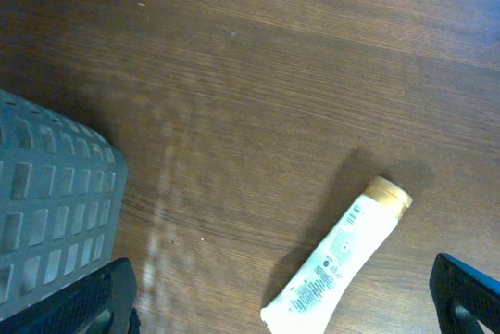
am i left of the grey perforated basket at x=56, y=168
Nope

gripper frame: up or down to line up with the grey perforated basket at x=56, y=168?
Down

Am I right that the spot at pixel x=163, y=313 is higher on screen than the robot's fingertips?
Nope

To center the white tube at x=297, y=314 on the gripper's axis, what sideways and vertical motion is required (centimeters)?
Right 1.4 centimeters; down 20.3 centimeters

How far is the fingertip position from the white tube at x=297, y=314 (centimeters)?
24.9 centimeters

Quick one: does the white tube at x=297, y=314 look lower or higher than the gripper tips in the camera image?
Lower

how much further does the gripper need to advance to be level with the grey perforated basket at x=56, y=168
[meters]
0.140 meters

